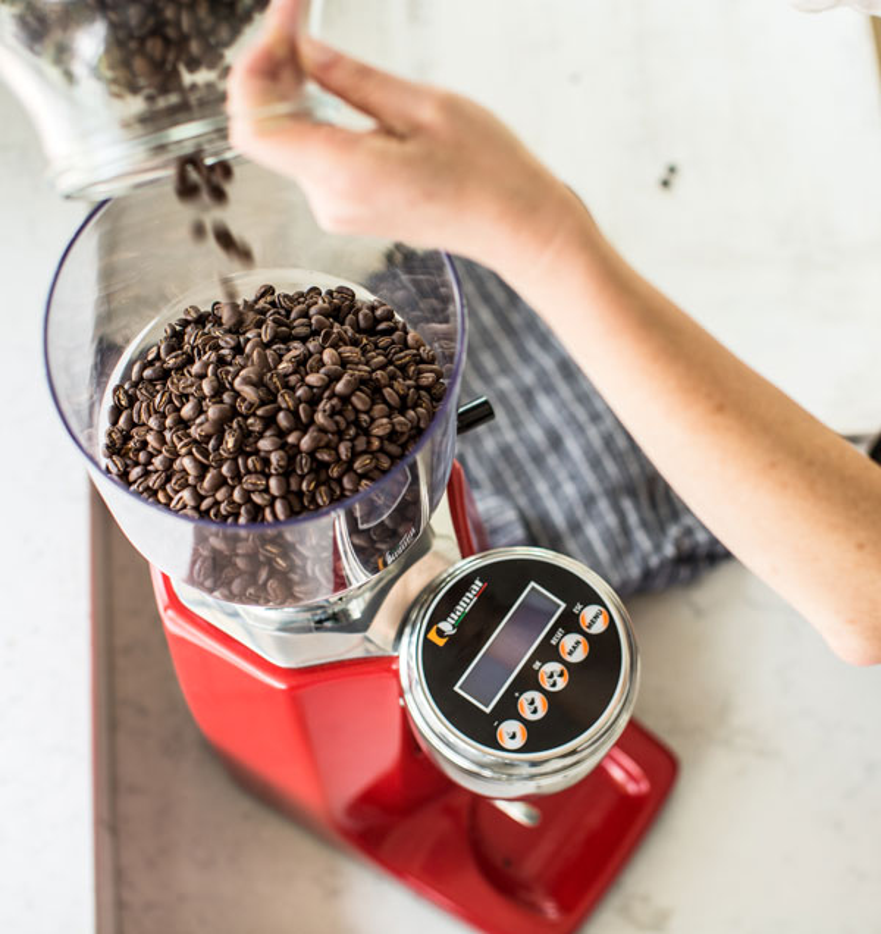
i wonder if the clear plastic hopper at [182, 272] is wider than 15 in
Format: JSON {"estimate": false}
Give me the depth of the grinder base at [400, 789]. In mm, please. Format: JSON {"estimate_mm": 818}
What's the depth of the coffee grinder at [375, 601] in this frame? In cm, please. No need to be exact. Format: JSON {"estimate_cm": 70}
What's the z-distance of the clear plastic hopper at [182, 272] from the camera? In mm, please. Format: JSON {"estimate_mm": 719}
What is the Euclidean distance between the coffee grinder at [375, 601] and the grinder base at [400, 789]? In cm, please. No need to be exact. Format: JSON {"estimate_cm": 16}
